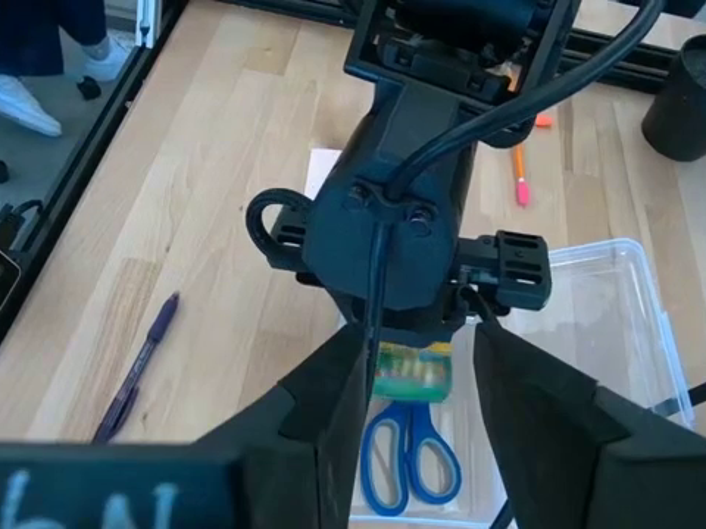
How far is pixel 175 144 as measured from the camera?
48.8cm

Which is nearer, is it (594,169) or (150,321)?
(150,321)

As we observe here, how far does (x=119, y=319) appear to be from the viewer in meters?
0.400

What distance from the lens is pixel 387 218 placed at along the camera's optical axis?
174 mm

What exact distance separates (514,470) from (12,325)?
43.1 centimetres

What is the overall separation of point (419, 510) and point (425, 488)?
0.053ft

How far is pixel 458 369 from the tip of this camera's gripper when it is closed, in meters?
0.317

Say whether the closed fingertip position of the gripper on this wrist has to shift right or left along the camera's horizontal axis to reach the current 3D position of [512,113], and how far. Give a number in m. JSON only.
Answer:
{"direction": "right", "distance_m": 0.034}

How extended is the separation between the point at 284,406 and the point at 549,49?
18.0cm

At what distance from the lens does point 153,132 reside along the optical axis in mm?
493

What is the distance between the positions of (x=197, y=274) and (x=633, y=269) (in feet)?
1.200

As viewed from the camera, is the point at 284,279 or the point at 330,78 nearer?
the point at 284,279

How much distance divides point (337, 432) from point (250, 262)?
1.230ft

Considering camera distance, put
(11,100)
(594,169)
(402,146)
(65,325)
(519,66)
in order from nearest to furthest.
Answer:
(402,146) → (519,66) → (65,325) → (594,169) → (11,100)

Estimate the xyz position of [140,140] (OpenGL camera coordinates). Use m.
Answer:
(-0.214, 0.126, -0.487)

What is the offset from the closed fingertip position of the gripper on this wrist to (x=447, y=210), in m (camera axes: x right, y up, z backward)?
(0.019, 0.037, -0.063)

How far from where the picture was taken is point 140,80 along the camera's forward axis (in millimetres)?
530

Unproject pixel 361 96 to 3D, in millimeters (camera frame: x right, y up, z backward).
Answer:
(10, 195, -549)

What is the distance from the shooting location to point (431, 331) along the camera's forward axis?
0.797 feet

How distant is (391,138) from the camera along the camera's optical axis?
0.548 ft

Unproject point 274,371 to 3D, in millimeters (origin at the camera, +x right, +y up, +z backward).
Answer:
(-64, -87, -392)

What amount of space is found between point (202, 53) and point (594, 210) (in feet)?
1.573

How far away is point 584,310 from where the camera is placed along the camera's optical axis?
450 millimetres

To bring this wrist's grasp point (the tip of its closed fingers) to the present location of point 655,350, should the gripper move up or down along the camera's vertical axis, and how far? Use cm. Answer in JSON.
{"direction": "down", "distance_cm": 4.7}

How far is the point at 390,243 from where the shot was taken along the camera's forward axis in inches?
7.15

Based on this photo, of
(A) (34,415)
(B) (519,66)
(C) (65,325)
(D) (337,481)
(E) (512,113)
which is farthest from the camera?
(C) (65,325)
